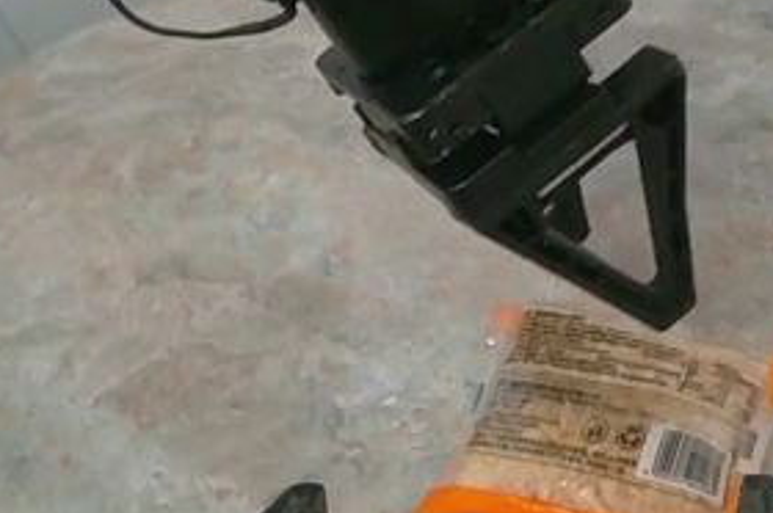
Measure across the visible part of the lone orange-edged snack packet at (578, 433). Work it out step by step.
Real span ≈ 8.3 cm
Endpoints: (478, 412), (754, 471)
Span in the image = √((754 - 478)² + (471 - 412)²) = 282 px
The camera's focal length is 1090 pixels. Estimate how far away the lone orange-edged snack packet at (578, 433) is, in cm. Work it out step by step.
Depth = focal length · real span / span in the image = 1090 · 8.3 / 282 = 32.1 cm
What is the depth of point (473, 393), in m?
0.354
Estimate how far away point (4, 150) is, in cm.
52.9
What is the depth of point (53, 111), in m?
0.544
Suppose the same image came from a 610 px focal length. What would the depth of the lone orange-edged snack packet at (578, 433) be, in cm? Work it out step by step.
Depth = focal length · real span / span in the image = 610 · 8.3 / 282 = 18.0 cm
